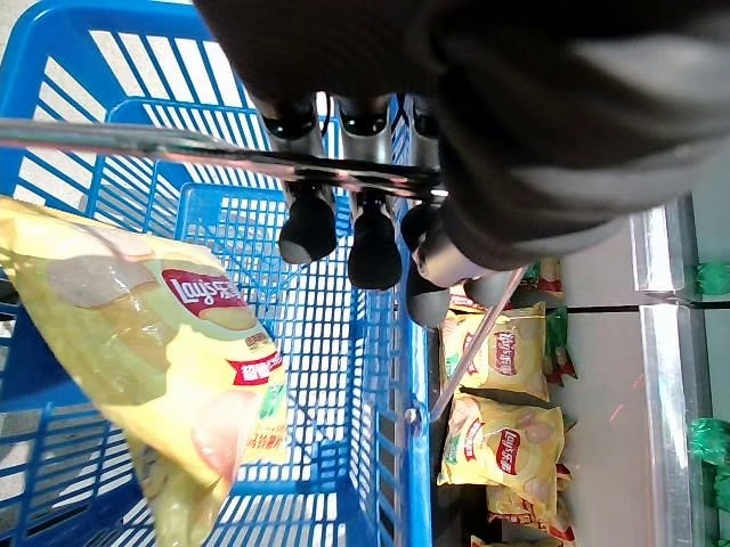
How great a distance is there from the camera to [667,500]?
15.89 inches

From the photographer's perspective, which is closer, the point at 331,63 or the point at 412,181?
the point at 331,63

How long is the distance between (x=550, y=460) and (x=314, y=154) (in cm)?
72.3

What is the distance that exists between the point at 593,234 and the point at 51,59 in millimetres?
343

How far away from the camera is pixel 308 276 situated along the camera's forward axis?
1.432 ft

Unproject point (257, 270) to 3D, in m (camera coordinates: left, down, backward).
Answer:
(0.136, -0.028, -0.420)

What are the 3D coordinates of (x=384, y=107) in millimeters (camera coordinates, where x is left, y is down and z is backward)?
(-4, -58, -111)

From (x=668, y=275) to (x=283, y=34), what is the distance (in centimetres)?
62.4

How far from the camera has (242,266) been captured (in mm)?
416

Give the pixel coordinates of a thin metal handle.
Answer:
(172, 147)

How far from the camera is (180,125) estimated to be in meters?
0.33

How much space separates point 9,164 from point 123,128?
0.578 ft

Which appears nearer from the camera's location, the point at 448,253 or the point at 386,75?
the point at 386,75

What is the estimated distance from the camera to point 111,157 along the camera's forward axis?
0.29 metres

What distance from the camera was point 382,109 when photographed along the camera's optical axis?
0.364 feet

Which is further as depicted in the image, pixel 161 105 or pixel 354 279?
pixel 161 105

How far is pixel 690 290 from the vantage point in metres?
0.53

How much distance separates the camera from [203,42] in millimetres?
252
